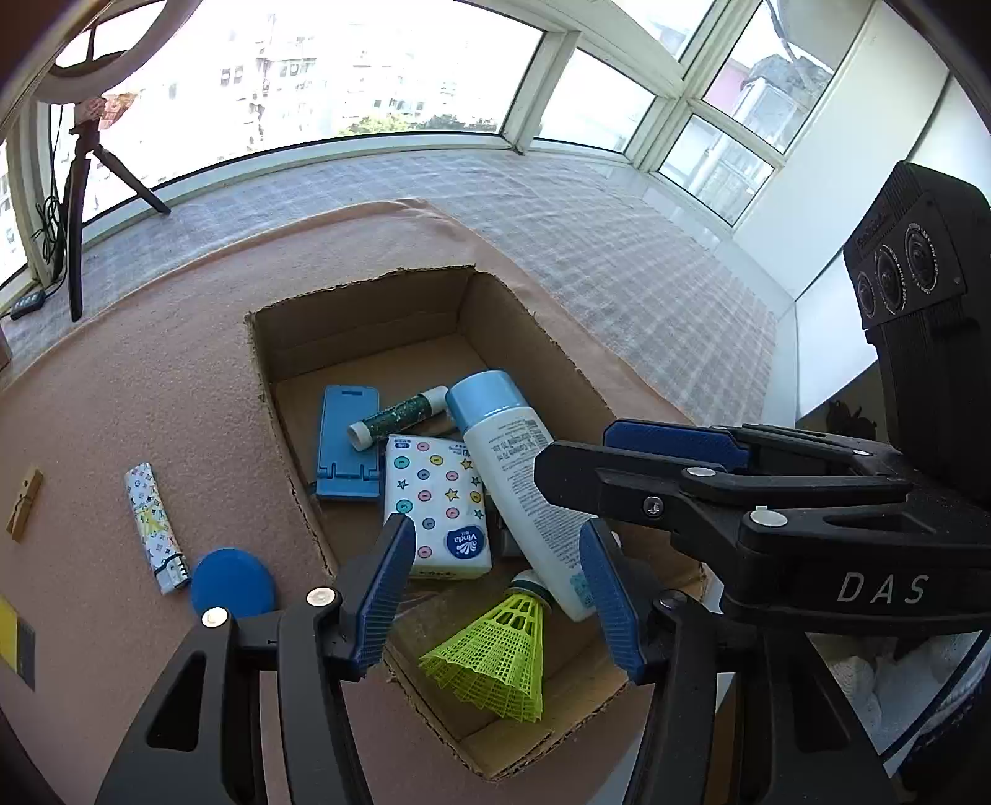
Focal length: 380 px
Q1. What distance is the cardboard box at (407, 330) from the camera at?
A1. About 26.6 cm.

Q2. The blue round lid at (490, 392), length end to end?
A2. I'd say 4.0 cm.

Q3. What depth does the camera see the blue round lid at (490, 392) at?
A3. Roughly 21.0 cm from the viewpoint.

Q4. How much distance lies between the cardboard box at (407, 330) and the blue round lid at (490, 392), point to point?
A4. Straight line: 9.8 cm.

